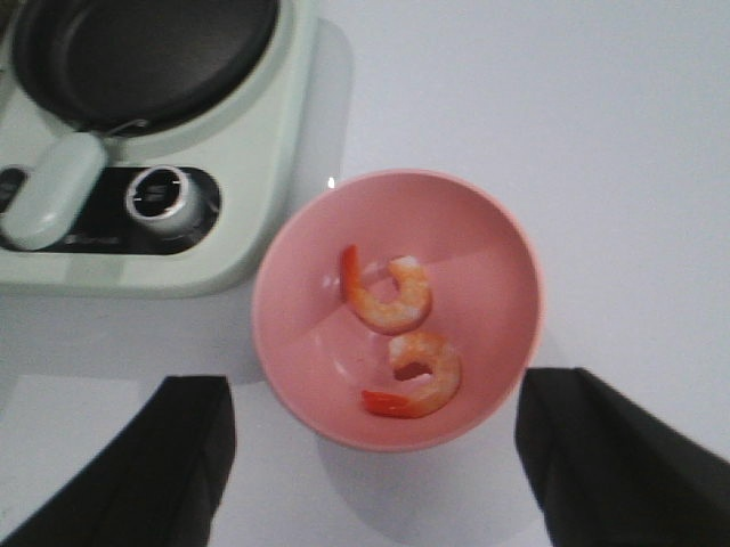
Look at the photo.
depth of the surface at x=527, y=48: 367 mm.
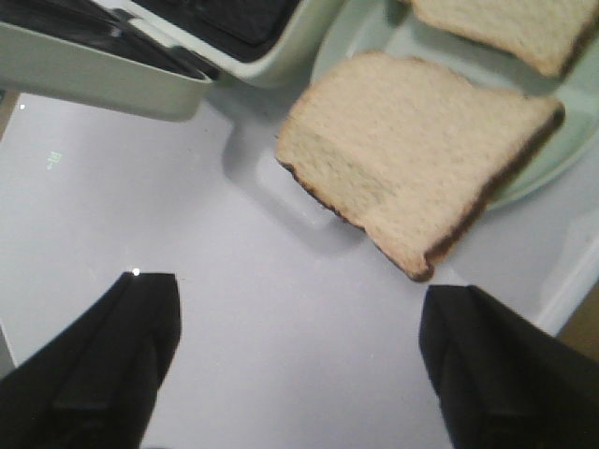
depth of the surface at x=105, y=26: 324 mm.
